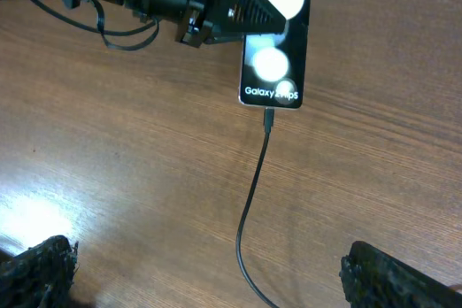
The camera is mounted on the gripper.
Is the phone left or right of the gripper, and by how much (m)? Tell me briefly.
0.062 m right, more or less.
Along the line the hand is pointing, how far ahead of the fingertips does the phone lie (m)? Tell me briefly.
0.237 m or so.
